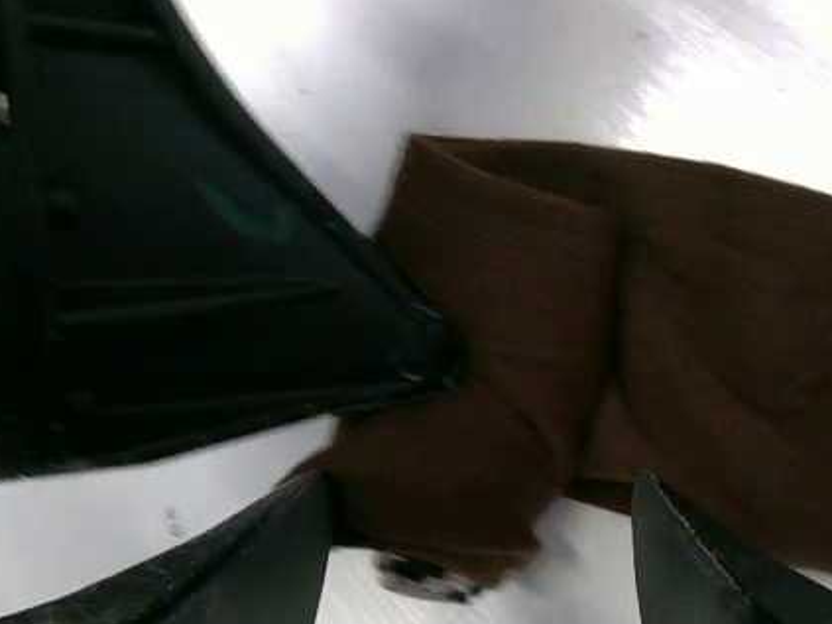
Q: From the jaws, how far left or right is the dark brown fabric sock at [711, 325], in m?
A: Right by 0.045 m
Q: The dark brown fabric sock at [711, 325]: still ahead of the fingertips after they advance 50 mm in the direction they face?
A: No
